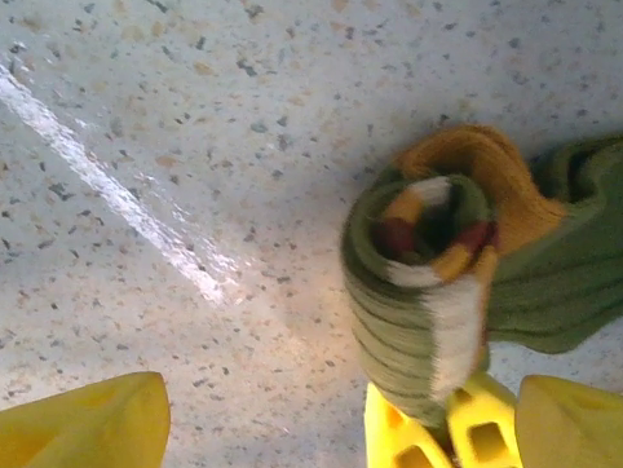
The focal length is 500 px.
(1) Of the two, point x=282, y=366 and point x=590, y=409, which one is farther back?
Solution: point x=282, y=366
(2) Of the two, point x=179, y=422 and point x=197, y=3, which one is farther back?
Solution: point x=179, y=422
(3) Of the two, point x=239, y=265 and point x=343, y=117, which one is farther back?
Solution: point x=239, y=265
